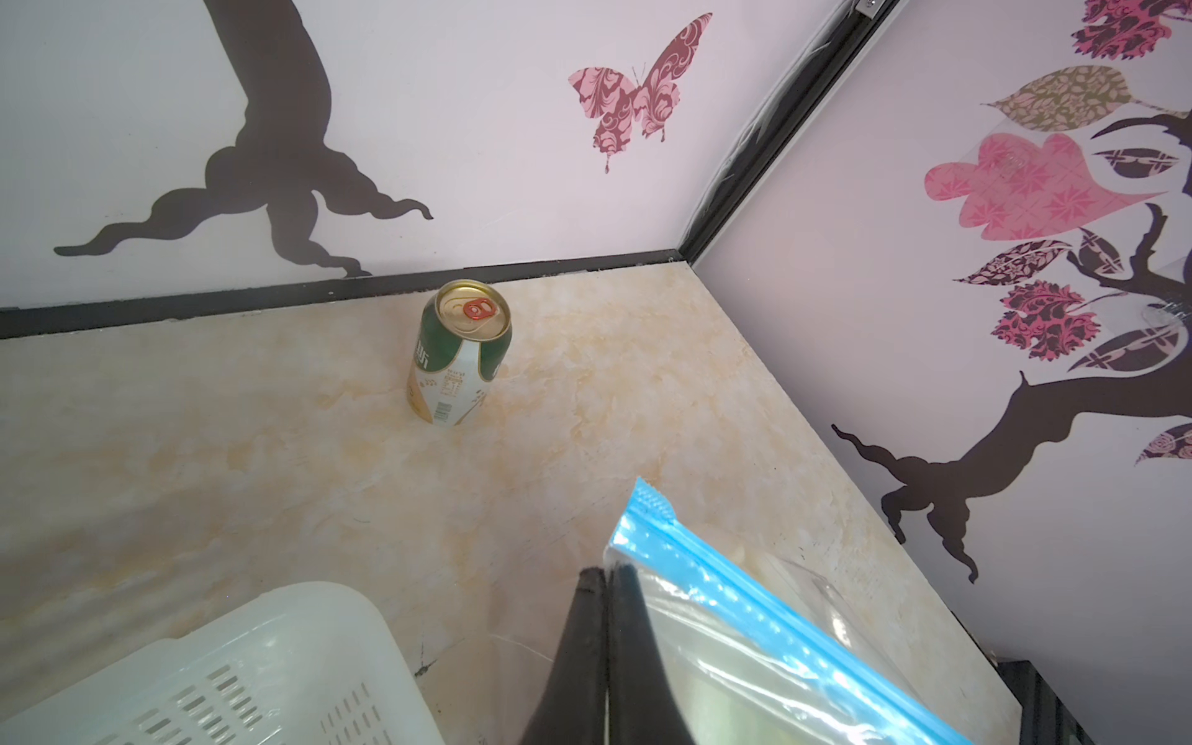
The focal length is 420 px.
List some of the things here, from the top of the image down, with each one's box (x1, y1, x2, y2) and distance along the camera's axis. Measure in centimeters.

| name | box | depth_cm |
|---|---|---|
| green beverage can | [407, 279, 512, 425] | 28.5 |
| white plastic basket | [0, 582, 443, 745] | 19.5 |

